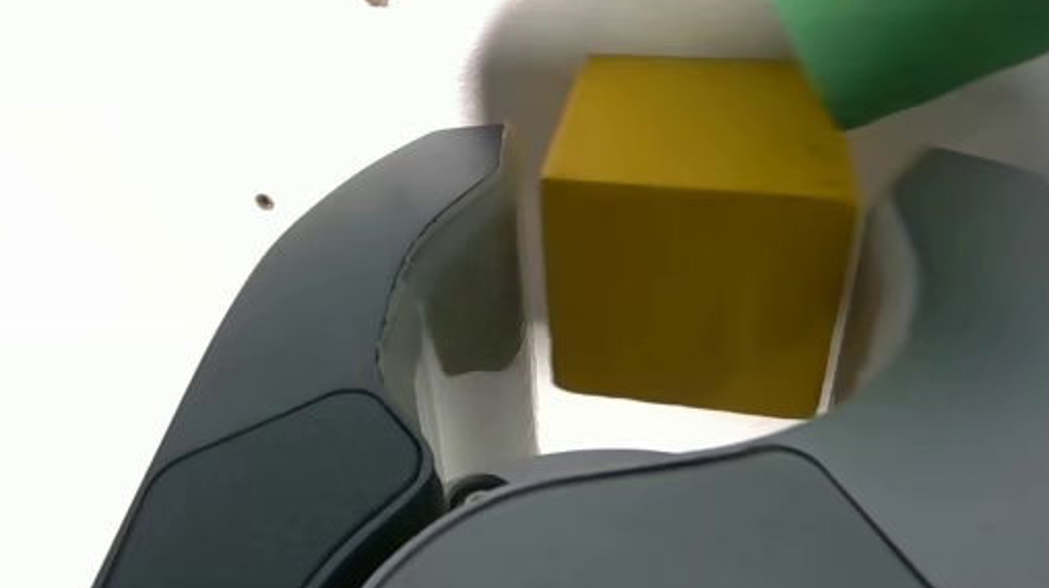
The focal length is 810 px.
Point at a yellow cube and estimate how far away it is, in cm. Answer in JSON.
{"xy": [696, 184], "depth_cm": 9.9}
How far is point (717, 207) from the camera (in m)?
0.099
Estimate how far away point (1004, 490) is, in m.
0.057
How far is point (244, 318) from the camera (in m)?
0.085
